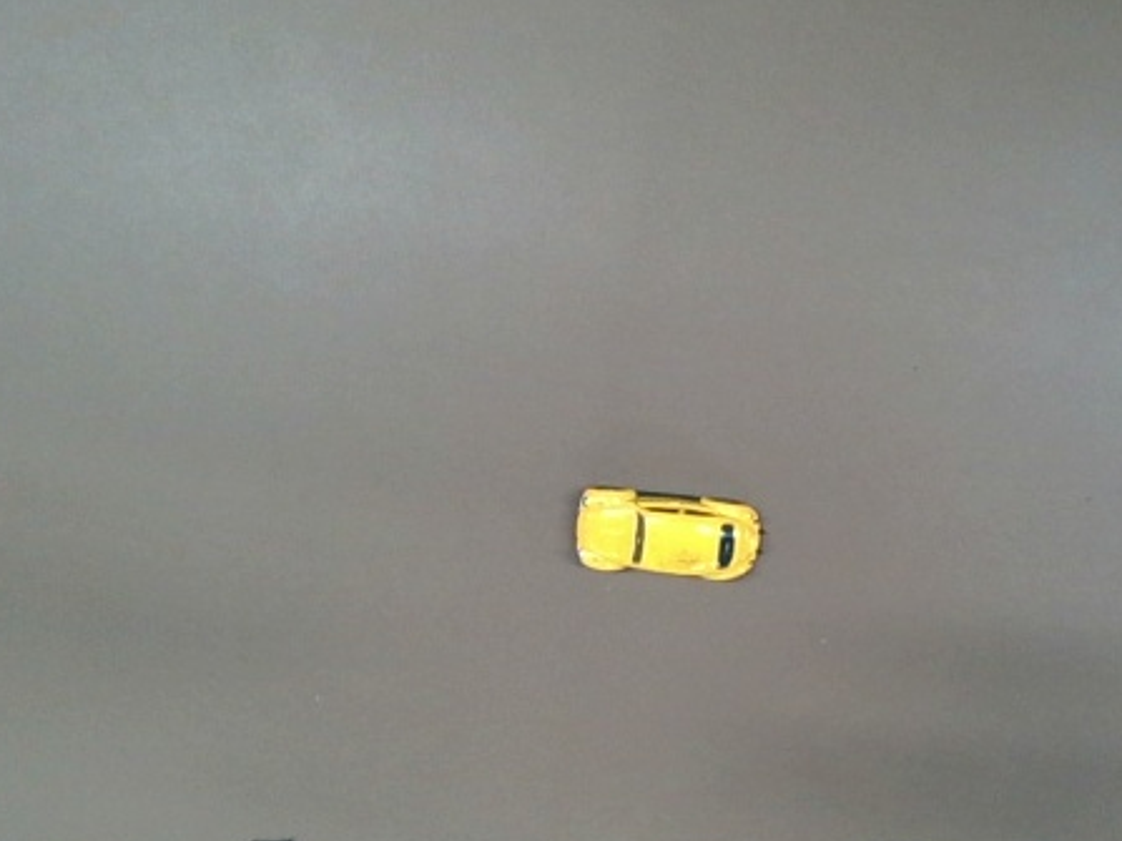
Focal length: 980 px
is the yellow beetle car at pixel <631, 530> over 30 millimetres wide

yes

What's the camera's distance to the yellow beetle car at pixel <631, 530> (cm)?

55.2 centimetres

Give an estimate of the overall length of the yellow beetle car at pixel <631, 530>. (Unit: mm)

105 millimetres

